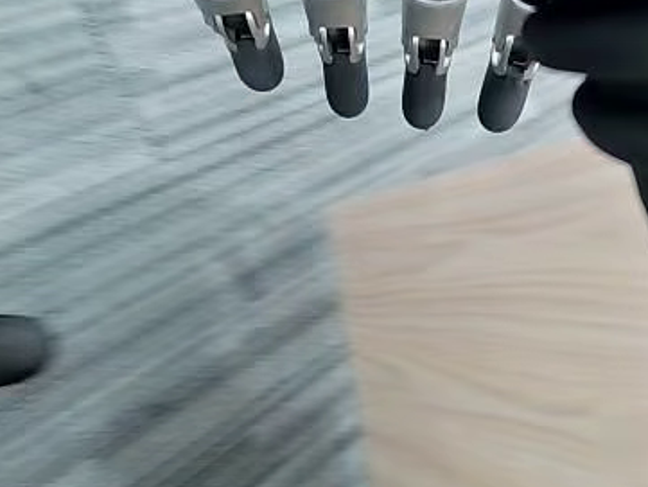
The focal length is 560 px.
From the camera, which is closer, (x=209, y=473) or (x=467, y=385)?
(x=467, y=385)

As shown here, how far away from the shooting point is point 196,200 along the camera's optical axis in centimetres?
63.8

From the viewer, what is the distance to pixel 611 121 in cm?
5.9

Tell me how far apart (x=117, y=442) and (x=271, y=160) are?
0.344 metres

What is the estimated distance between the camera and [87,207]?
0.590 m

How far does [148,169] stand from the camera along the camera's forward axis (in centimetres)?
61.8

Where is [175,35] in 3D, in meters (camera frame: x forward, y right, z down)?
(0.642, -0.160, -0.227)

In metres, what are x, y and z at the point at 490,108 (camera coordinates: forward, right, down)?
(0.164, 0.050, -0.040)

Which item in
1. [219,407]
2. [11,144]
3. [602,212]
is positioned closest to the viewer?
[602,212]

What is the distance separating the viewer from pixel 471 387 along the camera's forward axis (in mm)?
463

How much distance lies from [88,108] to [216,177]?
5.46 inches

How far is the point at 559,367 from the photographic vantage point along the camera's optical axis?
377mm

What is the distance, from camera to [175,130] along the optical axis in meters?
0.634

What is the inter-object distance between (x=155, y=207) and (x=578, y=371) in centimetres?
44.8

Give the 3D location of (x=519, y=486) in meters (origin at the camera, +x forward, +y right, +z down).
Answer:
(0.434, 0.157, 0.194)

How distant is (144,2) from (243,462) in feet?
1.671

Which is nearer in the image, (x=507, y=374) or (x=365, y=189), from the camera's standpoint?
(x=507, y=374)

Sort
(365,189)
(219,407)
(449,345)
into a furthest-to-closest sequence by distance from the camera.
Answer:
(365,189)
(219,407)
(449,345)

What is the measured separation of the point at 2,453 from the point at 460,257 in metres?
0.449

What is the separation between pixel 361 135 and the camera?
74.1 centimetres

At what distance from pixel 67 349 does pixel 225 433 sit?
18.3 centimetres

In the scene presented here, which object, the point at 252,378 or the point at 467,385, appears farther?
the point at 252,378

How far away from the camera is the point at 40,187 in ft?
1.885
